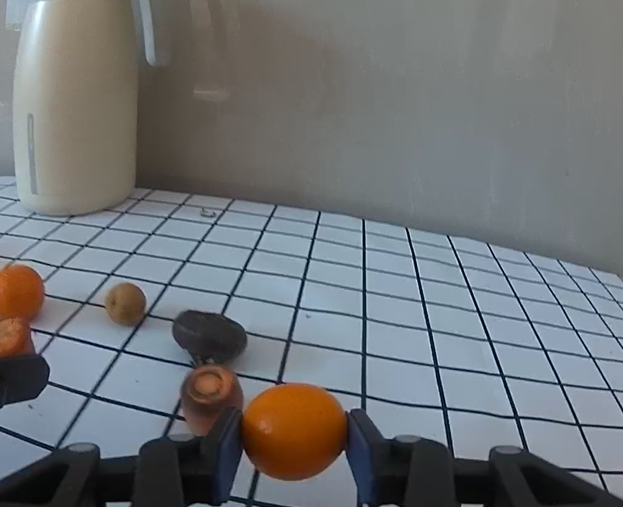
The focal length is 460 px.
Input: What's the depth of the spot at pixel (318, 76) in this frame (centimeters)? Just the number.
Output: 47.2
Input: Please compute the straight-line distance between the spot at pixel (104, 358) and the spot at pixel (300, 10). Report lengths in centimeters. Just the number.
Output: 39.6
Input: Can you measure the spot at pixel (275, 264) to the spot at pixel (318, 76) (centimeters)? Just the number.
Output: 22.6
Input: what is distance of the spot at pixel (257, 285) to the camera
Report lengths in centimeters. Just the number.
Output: 34.5
